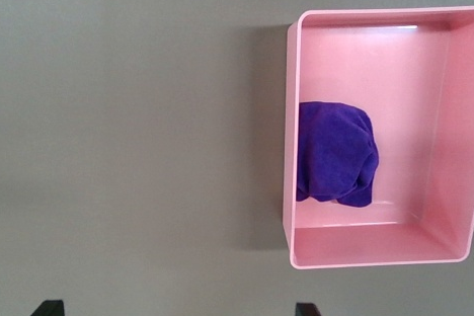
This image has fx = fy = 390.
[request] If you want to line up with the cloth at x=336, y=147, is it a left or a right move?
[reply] right
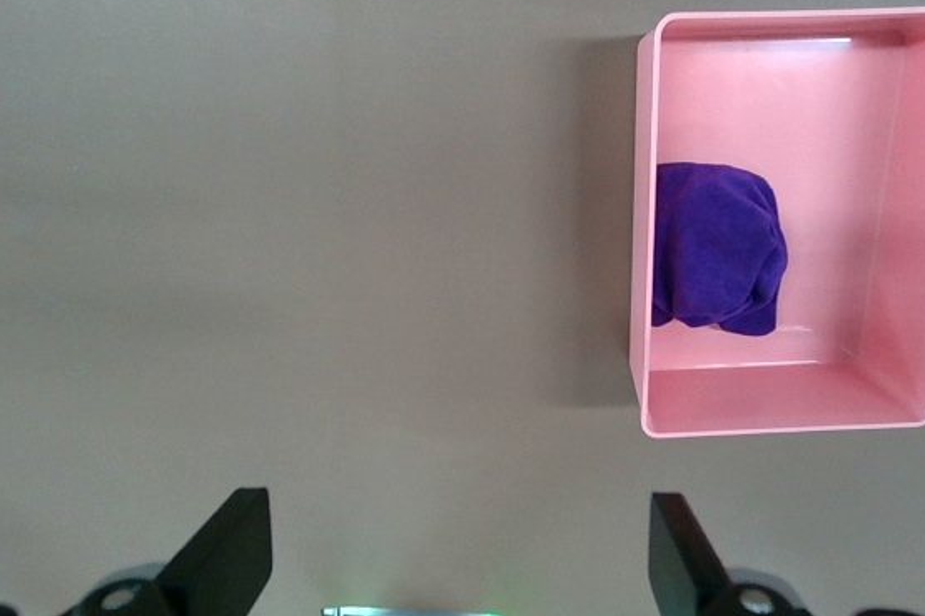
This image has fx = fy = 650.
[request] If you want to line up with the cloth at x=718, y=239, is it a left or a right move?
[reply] right
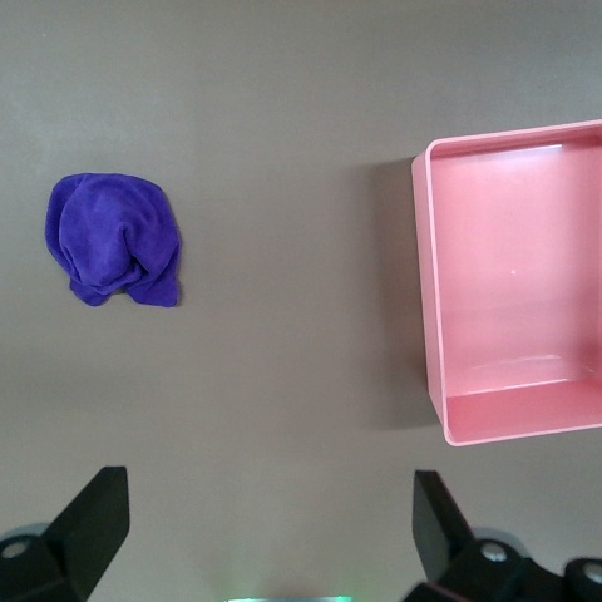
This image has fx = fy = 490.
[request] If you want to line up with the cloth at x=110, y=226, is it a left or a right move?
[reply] left
